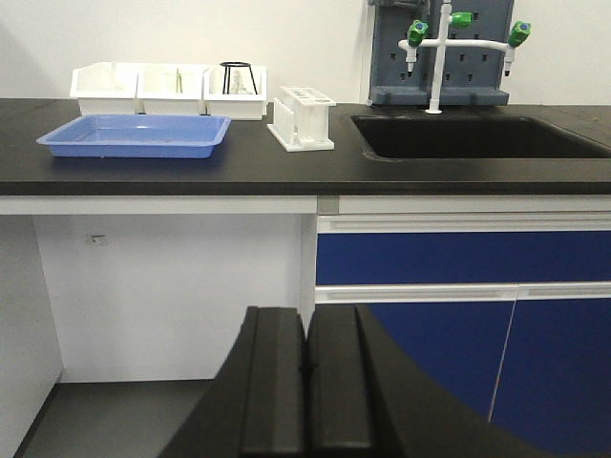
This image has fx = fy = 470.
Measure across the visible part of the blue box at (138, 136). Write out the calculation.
Real size ≈ 32.9 cm
Edge pixels: (45, 135), (222, 137)
Apparent size = √((222 − 45)² + (137 − 135)²) = 177 px
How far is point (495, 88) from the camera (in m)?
1.442
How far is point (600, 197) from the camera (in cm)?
83.5
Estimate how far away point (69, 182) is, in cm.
75.3
